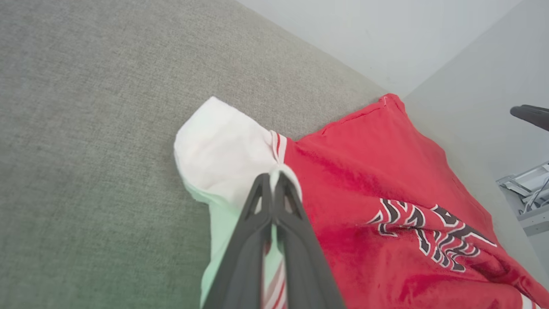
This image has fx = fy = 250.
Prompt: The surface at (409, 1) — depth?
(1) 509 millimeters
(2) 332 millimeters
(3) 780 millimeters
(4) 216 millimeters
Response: 1

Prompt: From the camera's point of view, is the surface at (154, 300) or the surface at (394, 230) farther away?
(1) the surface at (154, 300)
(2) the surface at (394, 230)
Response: 2

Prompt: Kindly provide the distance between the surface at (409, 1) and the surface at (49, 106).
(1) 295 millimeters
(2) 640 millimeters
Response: 2

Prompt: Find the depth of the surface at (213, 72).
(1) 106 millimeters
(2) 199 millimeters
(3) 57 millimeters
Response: 2

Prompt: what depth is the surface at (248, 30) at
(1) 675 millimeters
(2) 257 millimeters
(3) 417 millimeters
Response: 2

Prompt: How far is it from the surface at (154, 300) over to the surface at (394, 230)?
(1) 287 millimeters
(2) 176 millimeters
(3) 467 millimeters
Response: 2

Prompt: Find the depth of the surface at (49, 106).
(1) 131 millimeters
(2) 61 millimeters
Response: 1

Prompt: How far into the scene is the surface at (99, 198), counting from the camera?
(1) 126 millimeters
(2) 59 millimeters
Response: 1

